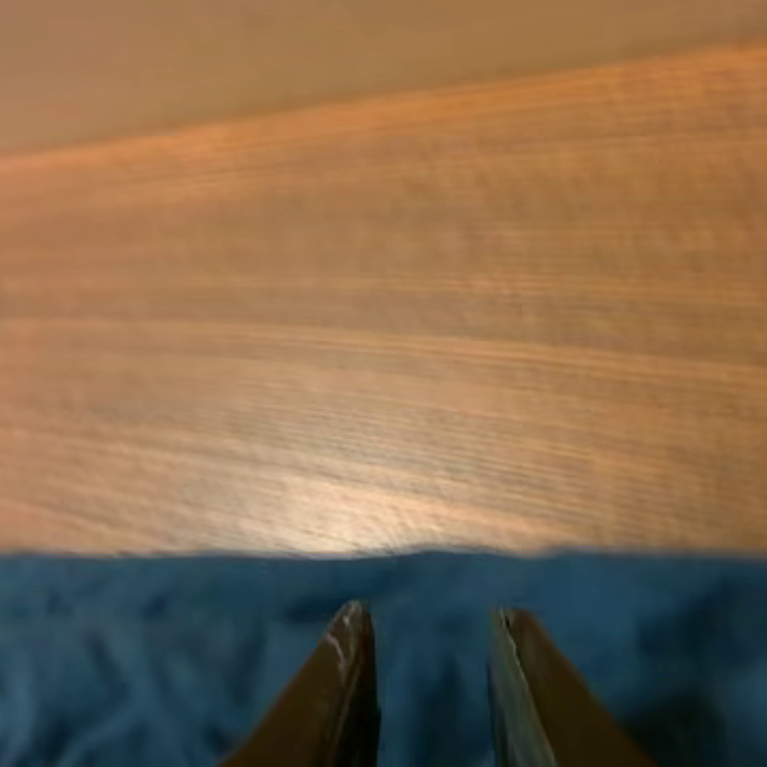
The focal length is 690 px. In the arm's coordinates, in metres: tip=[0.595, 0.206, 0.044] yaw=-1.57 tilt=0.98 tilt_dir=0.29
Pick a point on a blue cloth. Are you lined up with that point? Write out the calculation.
Blue cloth: at (11, 659)
Spot straight below the gripper: (549, 670)
Offset right in the picture ≈ -0.160 m
Offset up in the picture ≈ 0.007 m
Picture right, in the arm's axes = (cos(yaw), sin(yaw)) = (cos(-1.57), sin(-1.57)) = (0.001, -1.000)
Picture up, in the arm's axes = (-sin(yaw), cos(yaw)) = (1.000, 0.001)
Move = offset right × picture right + offset up × picture up = -0.160 × (0.001, -1.000) + 0.007 × (1.000, 0.001) = (0.007, 0.160) m
New position = tip + move = (0.595, 0.206) + (0.007, 0.160) = (0.602, 0.366) m
Distance to move = √(0.007² + 0.160²) = 0.160 m
Lined up (within 0.02 m)? 0.160 ≥ 0.02, so no
